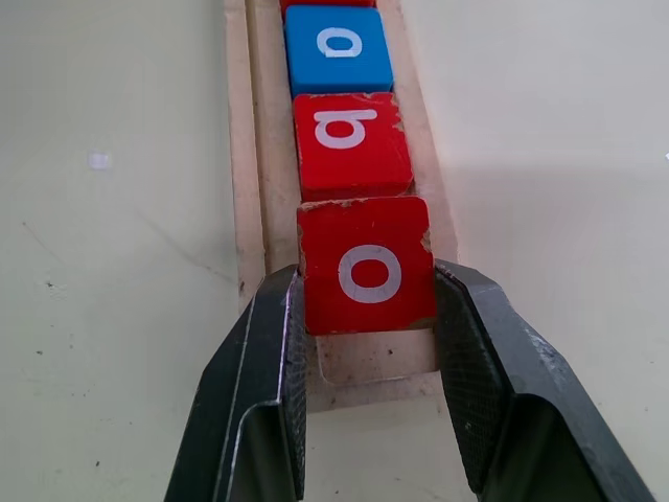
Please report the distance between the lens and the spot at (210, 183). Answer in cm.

12.0

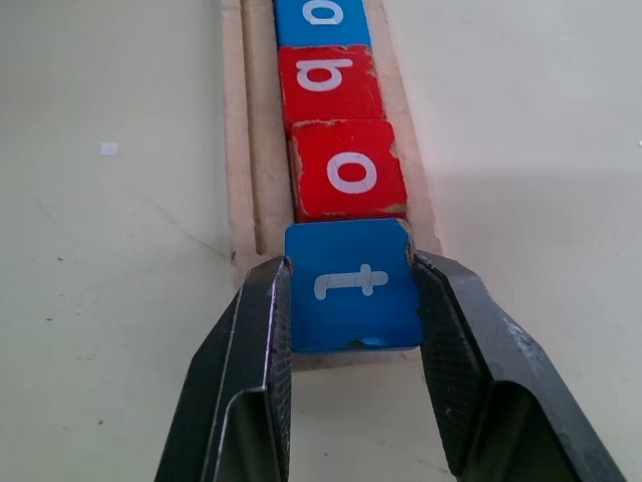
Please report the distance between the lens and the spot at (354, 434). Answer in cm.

9.3

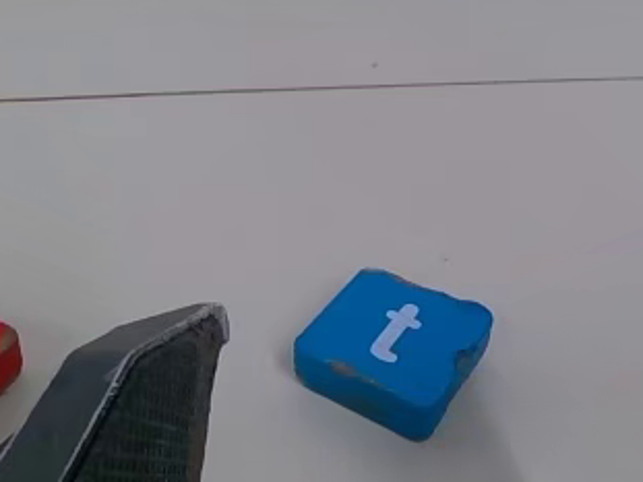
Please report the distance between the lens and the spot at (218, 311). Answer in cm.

10.2

